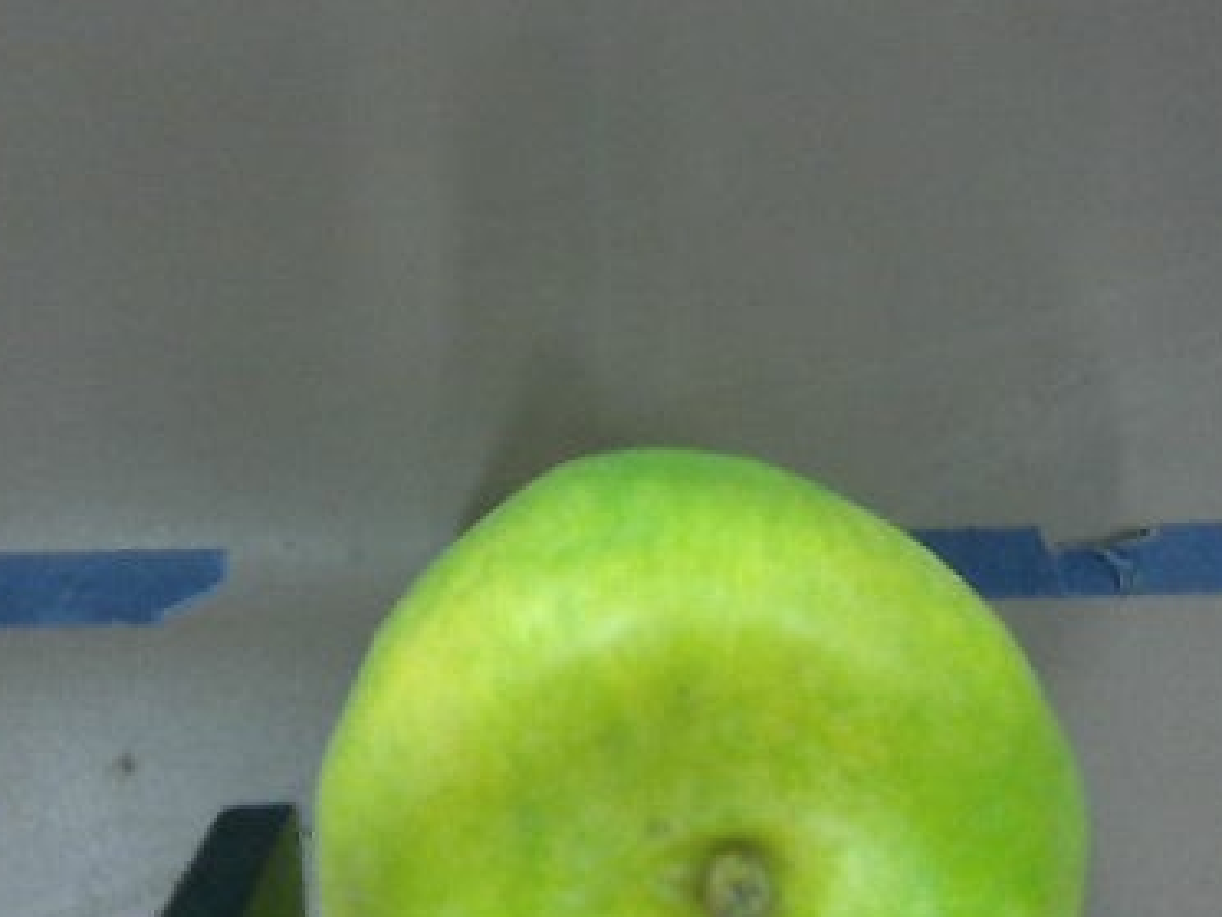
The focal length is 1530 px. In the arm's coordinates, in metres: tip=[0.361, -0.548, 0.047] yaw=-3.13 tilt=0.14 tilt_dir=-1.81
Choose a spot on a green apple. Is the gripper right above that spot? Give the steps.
Green apple: pixel (704, 777)
Going straight down, the gripper lands at: (756, 829)
Gap right in the image ≈ -0.005 m
Gap up in the image ≈ 0.007 m
Image right, in the arm's axes = (cos(yaw), sin(yaw)) = (cos(-3.13), sin(-3.13)) = (-1.000, -0.012)
Image up, in the arm's axes = (-sin(yaw), cos(yaw)) = (0.012, -1.000)
Move = gap right * image right + gap up * image up = -0.005 * (-1.000, -0.012) + 0.007 * (0.012, -1.000) = (0.005, -0.007) m
New position = tip + move = (0.361, -0.548) + (0.005, -0.007) = (0.366, -0.555) m
Distance to move = sqrt(0.005^2 + (-0.007)^2) = 0.009 m
Lined up (within 0.02 m)? 0.009 < 0.02, so yes
